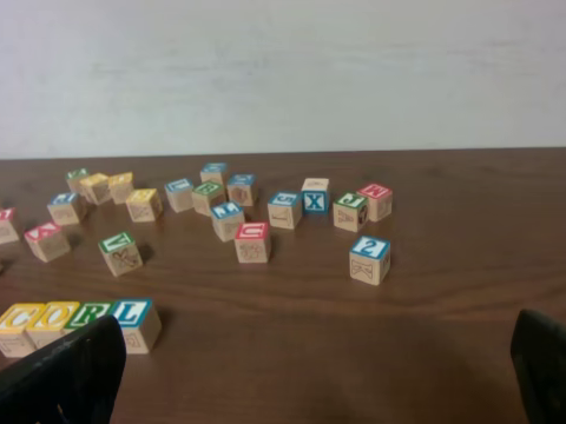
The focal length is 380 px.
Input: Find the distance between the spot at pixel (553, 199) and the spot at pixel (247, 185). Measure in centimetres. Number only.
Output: 36.7
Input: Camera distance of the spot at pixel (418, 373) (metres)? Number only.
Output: 0.263
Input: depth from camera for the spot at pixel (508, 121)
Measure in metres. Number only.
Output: 0.554
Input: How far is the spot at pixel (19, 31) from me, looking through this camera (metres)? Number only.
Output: 0.606
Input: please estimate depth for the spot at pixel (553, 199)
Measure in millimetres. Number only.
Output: 427
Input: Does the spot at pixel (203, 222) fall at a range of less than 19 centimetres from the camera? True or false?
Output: False.
